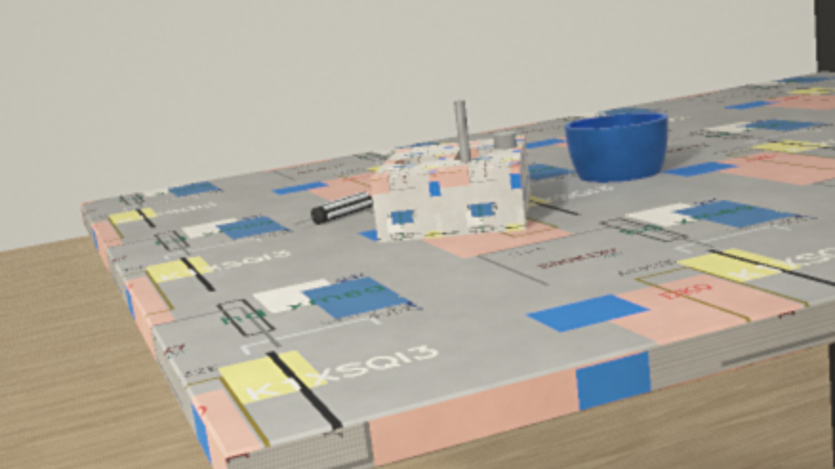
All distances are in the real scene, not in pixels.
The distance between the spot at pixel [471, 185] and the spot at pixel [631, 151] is 22.8 cm.
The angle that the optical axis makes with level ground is 13 deg.
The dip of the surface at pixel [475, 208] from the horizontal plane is 90 deg.
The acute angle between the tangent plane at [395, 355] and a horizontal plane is 0 deg.
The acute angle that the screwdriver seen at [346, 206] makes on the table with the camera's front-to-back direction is 42 deg.
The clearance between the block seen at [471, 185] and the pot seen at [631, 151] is 5.4 cm.
